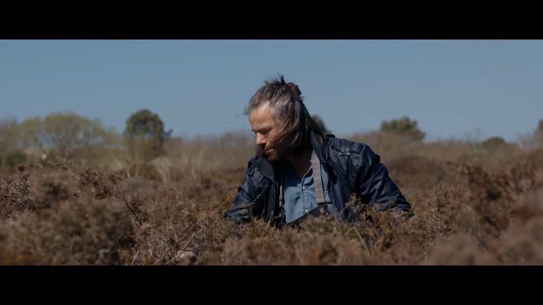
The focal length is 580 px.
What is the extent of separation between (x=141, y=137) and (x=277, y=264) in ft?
54.2

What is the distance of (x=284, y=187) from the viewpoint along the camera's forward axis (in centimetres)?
424

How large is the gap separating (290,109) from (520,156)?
1.76 m

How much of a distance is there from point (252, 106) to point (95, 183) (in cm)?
159

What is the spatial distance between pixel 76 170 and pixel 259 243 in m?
5.85

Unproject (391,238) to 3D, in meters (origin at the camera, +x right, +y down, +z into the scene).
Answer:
(0.59, 0.42, 2.84)

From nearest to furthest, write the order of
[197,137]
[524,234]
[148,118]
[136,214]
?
[524,234], [136,214], [197,137], [148,118]

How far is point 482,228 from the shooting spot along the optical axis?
2396 millimetres

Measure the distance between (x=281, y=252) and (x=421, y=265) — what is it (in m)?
0.74

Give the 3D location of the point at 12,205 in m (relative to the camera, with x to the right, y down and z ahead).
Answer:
(-1.68, 0.35, 3.75)

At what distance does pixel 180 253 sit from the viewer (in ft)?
9.70

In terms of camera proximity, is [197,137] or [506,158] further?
[197,137]

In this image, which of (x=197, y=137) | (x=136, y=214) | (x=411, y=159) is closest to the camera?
(x=136, y=214)

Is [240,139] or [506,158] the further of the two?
[240,139]

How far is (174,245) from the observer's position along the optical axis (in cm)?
299

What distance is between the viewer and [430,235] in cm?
305

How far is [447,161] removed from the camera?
1573 centimetres

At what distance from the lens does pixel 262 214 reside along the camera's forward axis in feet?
12.1

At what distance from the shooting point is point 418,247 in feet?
9.08

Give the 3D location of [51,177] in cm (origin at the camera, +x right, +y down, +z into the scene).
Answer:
(-118, 13, 309)

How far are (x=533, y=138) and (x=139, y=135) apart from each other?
15994 mm

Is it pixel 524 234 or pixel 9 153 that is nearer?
pixel 524 234

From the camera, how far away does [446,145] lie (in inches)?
829
